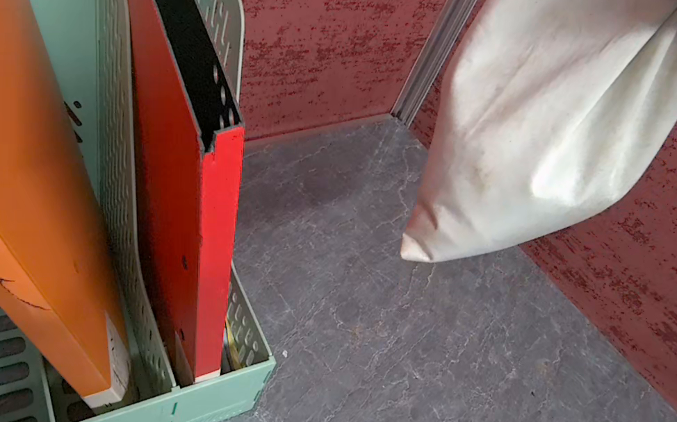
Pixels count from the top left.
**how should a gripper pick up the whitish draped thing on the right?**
pinch a loose fold gently

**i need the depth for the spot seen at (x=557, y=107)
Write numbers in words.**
Ten inches.

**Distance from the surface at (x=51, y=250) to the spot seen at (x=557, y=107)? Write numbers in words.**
Eleven inches.

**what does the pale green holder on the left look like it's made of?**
looks like molded plastic

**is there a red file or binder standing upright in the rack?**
yes, next to the orange one

